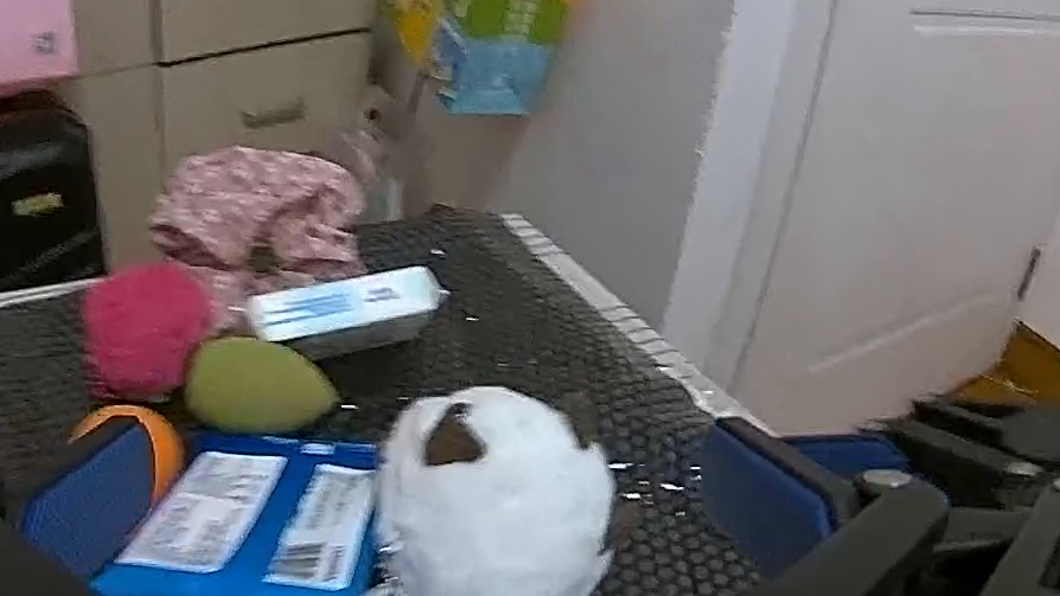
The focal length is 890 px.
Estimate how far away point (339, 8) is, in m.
1.308
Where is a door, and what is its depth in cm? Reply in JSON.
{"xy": [943, 21], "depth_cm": 91.5}
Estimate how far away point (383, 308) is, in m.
0.378
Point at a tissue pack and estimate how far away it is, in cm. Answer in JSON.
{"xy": [300, 583], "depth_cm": 23.2}
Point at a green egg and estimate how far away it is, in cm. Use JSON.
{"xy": [255, 383], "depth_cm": 33.9}
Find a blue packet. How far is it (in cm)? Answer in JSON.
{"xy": [231, 543], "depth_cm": 25.3}
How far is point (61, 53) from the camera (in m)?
0.913
